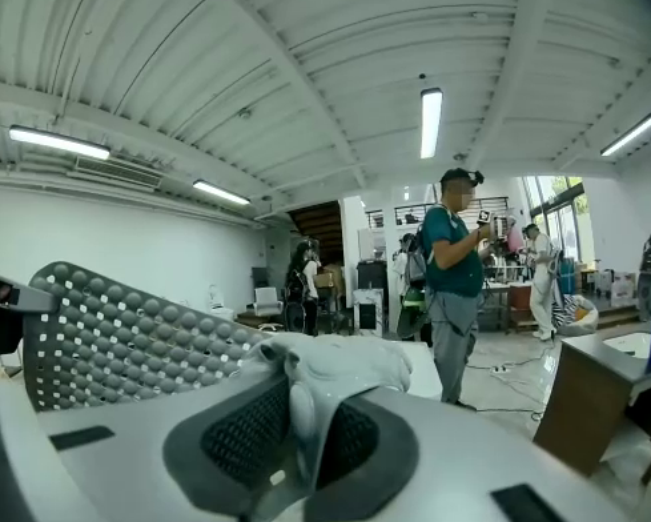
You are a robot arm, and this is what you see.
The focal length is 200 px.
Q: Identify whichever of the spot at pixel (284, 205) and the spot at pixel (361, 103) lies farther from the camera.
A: The spot at pixel (284, 205)
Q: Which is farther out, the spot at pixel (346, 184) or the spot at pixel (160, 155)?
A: The spot at pixel (346, 184)
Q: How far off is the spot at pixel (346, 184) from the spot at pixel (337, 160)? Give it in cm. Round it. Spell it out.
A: Seventy-eight centimetres
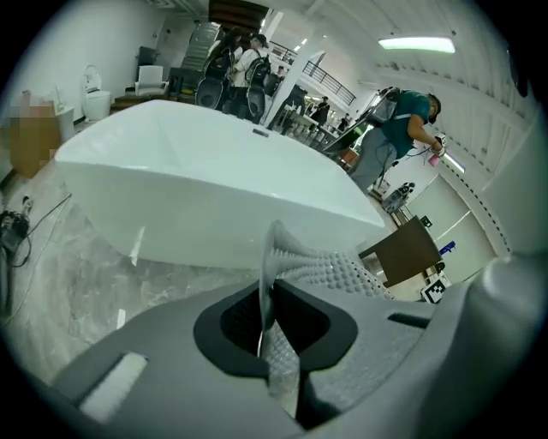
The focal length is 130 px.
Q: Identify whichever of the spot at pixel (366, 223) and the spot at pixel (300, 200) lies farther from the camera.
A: The spot at pixel (366, 223)
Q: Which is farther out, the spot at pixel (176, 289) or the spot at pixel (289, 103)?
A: The spot at pixel (289, 103)
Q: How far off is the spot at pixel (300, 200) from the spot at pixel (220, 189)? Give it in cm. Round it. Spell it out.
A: Twenty centimetres
